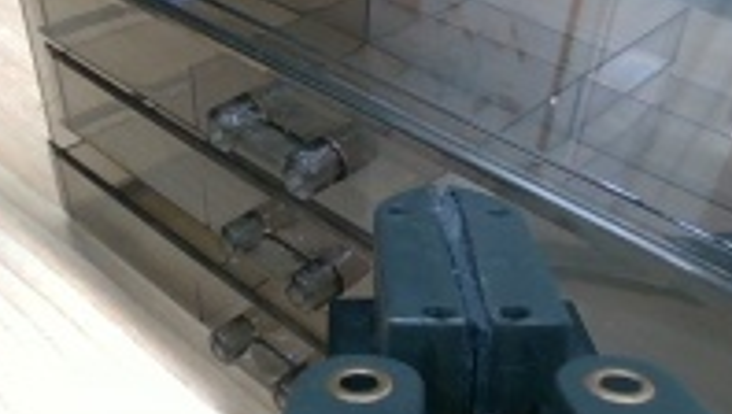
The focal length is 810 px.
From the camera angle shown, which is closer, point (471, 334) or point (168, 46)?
point (471, 334)

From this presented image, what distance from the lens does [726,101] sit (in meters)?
0.234

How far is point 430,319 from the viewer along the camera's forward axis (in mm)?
77

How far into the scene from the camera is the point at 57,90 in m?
0.252

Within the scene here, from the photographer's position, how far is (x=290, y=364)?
21.0 centimetres

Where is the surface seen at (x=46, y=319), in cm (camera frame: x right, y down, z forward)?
(-10.0, 3.5, 25.1)

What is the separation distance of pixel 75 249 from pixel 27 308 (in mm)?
30

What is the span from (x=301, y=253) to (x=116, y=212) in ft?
0.290

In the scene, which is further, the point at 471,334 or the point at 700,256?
the point at 700,256

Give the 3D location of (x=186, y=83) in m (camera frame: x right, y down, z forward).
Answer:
(-0.044, -0.031, 0.199)

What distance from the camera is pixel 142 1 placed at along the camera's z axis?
0.198 meters

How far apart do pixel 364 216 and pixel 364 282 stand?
2.3cm

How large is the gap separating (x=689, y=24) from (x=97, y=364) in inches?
7.92

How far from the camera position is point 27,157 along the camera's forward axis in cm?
31.9

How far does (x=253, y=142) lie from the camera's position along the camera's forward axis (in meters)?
0.179

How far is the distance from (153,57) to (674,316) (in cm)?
14.5

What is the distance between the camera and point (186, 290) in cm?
24.3

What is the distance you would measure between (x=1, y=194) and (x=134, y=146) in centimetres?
9.7

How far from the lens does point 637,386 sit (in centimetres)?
7.1

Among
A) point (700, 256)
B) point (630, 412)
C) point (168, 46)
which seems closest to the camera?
point (630, 412)

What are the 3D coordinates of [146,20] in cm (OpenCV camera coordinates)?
(-5.5, -4.7, 20.0)

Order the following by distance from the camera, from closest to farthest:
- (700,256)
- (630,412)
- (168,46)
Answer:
(630,412) < (700,256) < (168,46)
